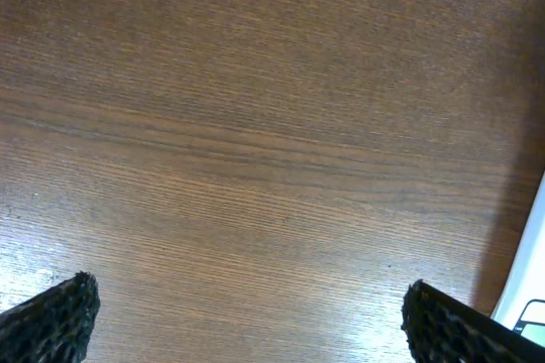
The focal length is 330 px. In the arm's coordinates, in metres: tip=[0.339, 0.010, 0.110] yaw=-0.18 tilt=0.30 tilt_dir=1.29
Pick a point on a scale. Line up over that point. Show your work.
Scale: at (537, 307)
Spot straight below the gripper: (249, 205)
Offset right in the image ≈ 0.188 m
Offset up in the image ≈ -0.063 m
Image right, in the arm's axes = (cos(yaw), sin(yaw)) = (cos(-0.18), sin(-0.18)) = (0.984, -0.179)
Image up, in the arm's axes = (-sin(yaw), cos(yaw)) = (0.179, 0.984)
Move = offset right × image right + offset up × image up = 0.188 × (0.984, -0.179) + (-0.063) × (0.179, 0.984) = (0.174, -0.096) m
New position = tip + move = (0.339, 0.010) + (0.174, -0.096) = (0.513, -0.086) m
Distance to move = √(0.174² + (-0.096)²) = 0.199 m
Lined up to begin with (within 0.02 m)? 0.199 ≥ 0.02, so no
